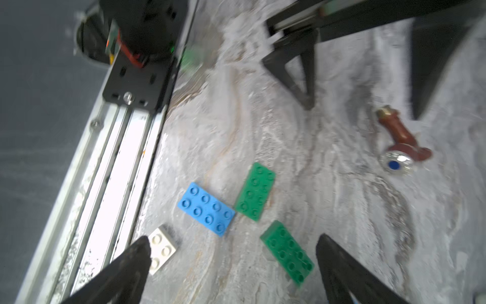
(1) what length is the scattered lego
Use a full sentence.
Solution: A ruler laid along the scattered lego would read about 0.067 metres.
